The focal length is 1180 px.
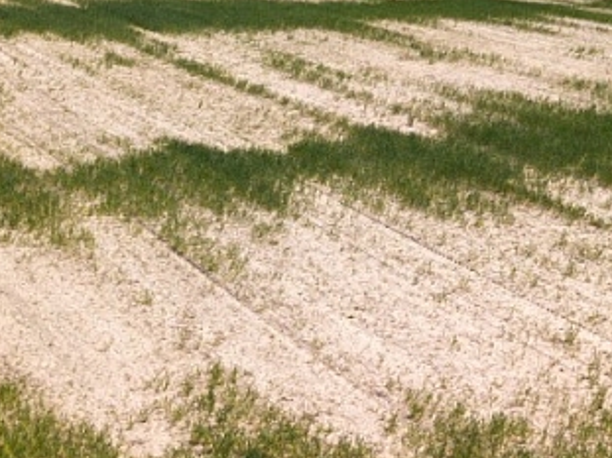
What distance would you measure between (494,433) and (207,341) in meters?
2.74

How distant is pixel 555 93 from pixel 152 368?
1286cm

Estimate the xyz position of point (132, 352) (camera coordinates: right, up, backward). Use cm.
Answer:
(-133, -95, -971)

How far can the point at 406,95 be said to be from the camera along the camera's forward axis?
792 inches

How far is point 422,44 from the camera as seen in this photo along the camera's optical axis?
85.7 ft

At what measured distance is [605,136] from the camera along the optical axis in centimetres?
1697

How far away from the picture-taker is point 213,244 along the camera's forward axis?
40.5 ft

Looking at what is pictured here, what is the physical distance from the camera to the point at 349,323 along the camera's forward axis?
10.3 meters

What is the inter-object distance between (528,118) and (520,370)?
9.54m

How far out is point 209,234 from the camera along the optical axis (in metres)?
12.6

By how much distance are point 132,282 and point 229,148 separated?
5.35 m

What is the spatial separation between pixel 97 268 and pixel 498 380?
4344 mm

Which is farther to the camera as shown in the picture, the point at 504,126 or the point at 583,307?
the point at 504,126

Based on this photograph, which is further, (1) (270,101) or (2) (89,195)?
(1) (270,101)

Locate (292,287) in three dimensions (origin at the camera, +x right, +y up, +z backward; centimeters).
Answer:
(-11, -53, -1112)

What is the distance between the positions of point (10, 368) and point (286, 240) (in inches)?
147

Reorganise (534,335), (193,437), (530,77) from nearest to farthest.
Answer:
(193,437), (534,335), (530,77)

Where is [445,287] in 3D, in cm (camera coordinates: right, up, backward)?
(130, -55, -1105)

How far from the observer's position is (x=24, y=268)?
11.6m

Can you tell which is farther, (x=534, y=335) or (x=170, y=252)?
(x=170, y=252)

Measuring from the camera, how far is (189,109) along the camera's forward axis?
61.8 ft

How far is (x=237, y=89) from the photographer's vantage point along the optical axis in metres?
20.4

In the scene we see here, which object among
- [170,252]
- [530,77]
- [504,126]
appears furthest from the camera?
[530,77]
